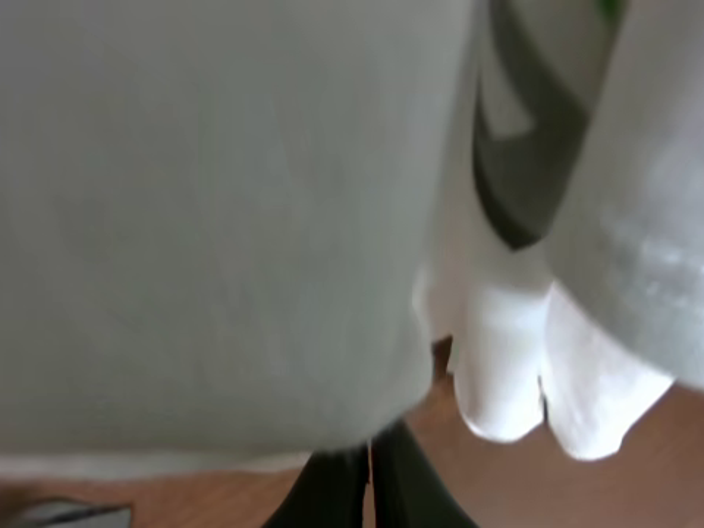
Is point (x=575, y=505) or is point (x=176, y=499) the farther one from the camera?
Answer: point (x=176, y=499)
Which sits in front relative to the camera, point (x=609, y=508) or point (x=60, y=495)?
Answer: point (x=609, y=508)
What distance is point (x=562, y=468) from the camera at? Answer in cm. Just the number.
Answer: 35.9
